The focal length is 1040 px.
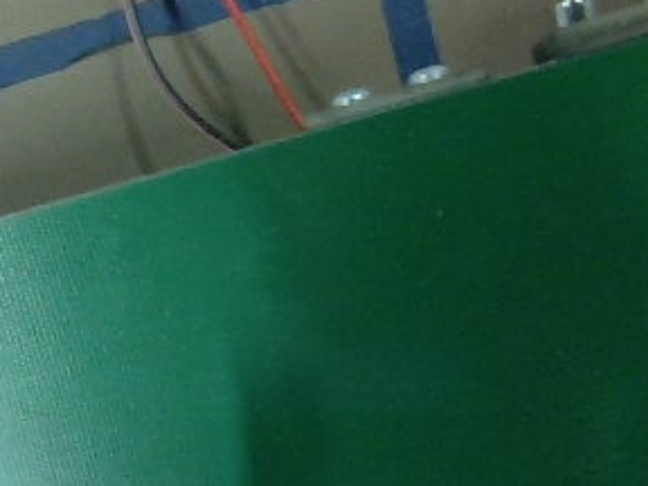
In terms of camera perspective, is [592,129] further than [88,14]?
No

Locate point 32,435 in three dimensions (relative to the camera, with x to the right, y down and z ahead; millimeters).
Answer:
(-57, 37, 197)

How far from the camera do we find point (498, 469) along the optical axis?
196 millimetres

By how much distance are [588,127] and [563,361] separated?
4.2cm

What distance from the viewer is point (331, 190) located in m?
0.19

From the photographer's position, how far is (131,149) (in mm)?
261

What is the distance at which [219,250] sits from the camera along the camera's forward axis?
0.19 metres

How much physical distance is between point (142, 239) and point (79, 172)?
0.07 m

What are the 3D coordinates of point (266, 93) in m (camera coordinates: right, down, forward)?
(-0.014, -0.037, 0.259)

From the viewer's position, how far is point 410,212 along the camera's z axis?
0.19m

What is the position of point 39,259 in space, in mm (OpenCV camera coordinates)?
(-54, 3, 195)

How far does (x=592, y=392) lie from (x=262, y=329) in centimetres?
6.2

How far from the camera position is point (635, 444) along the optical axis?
7.69 inches

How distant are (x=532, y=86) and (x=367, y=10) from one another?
0.08 m

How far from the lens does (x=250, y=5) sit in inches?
10.16

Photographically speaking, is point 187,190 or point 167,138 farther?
point 167,138

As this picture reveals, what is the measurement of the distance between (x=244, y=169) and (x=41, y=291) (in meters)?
0.04

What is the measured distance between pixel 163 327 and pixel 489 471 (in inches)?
2.63

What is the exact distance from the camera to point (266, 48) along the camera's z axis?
259 mm

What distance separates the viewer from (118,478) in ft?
0.65

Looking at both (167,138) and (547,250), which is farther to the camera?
(167,138)
